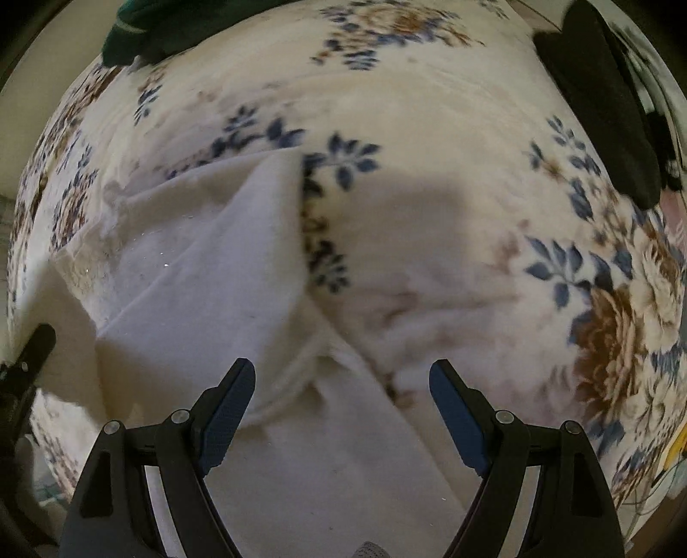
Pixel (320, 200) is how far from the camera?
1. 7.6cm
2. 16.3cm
2
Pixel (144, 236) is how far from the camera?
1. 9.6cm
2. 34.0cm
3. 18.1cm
3
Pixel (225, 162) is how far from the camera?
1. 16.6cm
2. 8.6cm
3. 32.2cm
1
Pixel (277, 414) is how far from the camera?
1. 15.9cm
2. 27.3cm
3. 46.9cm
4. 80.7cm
1
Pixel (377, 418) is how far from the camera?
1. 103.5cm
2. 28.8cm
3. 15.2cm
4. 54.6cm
3
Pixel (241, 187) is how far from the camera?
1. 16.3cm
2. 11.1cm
1
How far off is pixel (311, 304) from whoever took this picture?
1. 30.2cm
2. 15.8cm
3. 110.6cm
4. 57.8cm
2
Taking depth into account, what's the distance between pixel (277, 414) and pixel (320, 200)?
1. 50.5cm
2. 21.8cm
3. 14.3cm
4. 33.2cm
3
